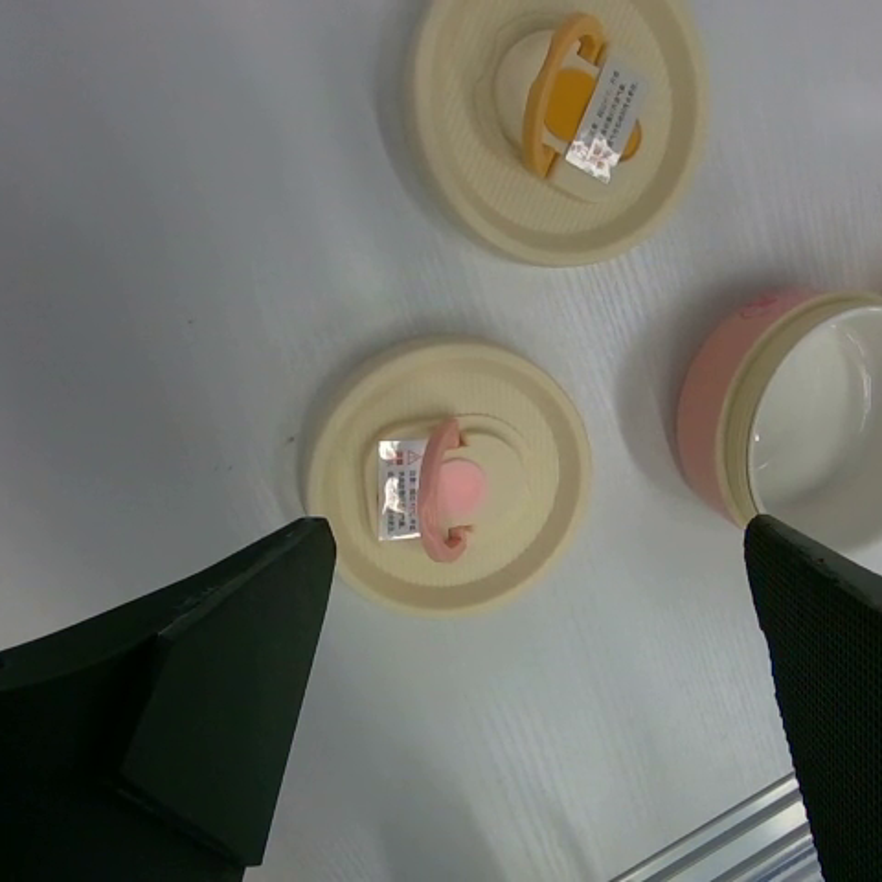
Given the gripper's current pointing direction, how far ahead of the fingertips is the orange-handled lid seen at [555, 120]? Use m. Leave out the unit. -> 0.172
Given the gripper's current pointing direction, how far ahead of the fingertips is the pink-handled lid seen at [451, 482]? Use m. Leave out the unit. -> 0.087
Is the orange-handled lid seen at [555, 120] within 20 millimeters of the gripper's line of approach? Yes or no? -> yes
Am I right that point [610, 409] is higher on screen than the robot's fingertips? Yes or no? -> yes
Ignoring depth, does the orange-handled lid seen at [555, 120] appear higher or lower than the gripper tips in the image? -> higher
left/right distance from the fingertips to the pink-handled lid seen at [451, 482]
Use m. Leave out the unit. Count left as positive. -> 0.032
